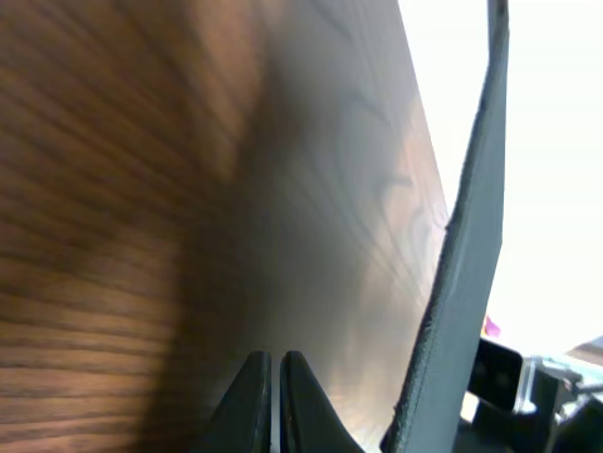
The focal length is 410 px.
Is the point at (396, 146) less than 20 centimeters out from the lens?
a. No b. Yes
a
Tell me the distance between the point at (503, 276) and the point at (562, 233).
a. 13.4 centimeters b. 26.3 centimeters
b
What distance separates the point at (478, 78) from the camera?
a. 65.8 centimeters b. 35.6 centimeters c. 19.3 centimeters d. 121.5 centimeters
b
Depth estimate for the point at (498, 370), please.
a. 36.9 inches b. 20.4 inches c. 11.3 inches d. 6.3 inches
c
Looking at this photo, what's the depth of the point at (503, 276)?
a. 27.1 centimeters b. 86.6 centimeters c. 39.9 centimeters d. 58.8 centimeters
b
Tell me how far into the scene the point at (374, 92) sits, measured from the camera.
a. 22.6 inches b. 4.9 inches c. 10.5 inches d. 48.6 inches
c
